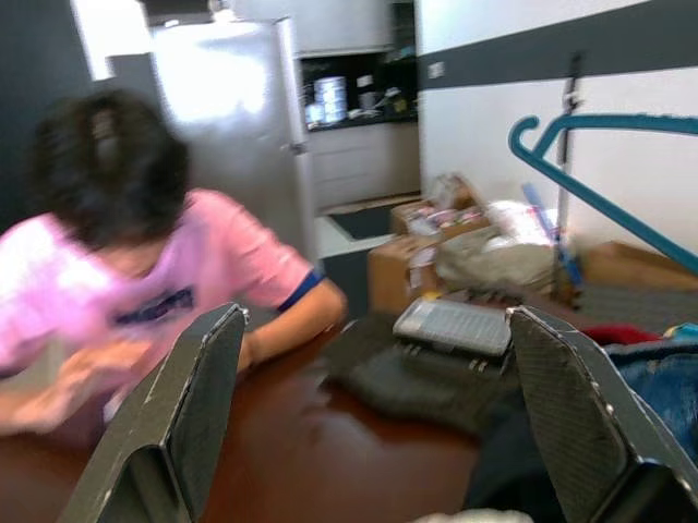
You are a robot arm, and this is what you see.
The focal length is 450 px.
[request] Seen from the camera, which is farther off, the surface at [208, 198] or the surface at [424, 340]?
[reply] The surface at [208, 198].
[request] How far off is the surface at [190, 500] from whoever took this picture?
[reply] Around 7.3 centimeters.
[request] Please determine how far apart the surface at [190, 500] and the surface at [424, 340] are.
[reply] Around 58.4 centimeters.
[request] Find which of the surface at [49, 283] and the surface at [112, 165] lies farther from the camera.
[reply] The surface at [49, 283].
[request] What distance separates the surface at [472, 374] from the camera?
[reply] Around 59.6 centimeters.
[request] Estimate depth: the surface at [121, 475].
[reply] Around 6.3 centimeters.
